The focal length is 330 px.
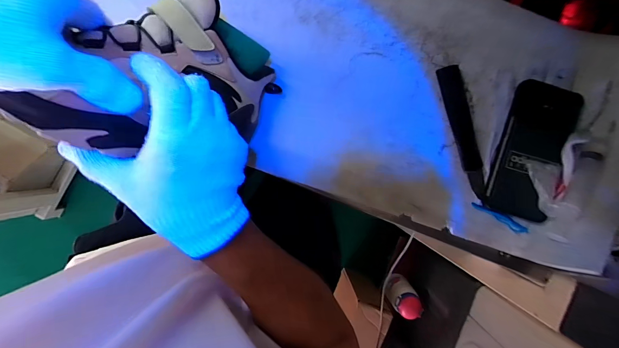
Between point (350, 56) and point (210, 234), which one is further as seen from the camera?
point (350, 56)

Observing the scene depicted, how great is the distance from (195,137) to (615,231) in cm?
41.0

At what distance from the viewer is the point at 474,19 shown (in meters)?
0.416

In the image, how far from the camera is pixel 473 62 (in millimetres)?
414

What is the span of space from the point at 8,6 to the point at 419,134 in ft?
1.274

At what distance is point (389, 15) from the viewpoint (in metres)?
0.401

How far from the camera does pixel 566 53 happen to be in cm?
39.1

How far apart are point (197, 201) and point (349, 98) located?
233 mm

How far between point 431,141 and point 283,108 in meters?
0.191

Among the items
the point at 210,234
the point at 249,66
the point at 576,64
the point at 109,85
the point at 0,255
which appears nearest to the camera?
the point at 109,85

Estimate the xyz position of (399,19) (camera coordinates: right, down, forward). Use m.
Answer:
(0.110, -0.189, 0.402)

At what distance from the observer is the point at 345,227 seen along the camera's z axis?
110.2 centimetres

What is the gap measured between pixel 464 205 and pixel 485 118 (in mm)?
115

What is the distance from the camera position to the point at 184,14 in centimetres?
29.0

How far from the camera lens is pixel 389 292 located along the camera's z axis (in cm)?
95.7

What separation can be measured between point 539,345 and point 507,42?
456mm

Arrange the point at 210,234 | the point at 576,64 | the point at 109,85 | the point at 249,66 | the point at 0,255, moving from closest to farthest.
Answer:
the point at 109,85
the point at 210,234
the point at 249,66
the point at 576,64
the point at 0,255

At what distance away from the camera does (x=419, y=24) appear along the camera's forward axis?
40.2cm

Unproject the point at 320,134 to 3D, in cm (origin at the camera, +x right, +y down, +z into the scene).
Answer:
(1.4, -4.9, 41.3)

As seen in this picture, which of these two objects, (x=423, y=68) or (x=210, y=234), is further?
(x=423, y=68)

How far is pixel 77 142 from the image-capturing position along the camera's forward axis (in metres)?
0.245

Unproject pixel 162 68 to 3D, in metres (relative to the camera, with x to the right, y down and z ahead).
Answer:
(-0.108, -0.078, 0.241)

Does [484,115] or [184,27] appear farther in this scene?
[484,115]
